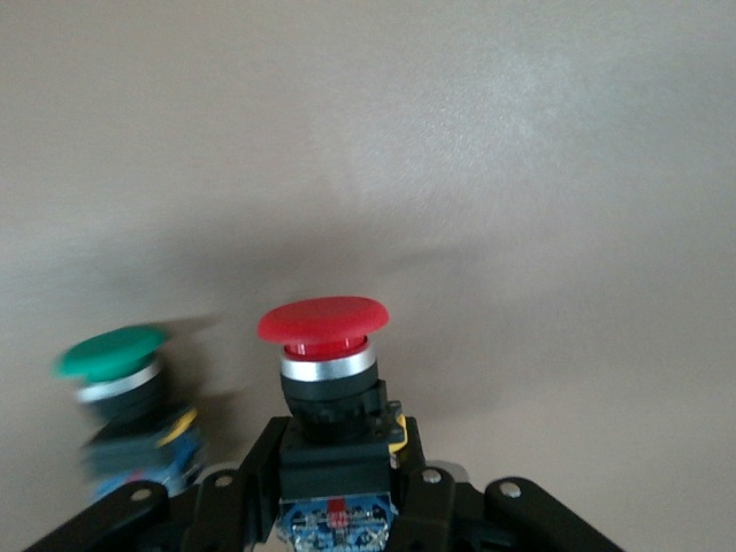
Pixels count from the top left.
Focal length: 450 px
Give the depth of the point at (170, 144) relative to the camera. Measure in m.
0.191 m
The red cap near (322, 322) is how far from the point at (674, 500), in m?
0.215 m
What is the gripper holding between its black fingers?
A red mushroom-shaped push button with a dark body is between the gripper's fingers.
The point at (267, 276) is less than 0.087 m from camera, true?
no
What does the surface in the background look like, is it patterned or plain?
It is a plain greyish-beige surface with a soft sheen and some blurry shadows.
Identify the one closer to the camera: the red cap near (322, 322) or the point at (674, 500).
the red cap near (322, 322)
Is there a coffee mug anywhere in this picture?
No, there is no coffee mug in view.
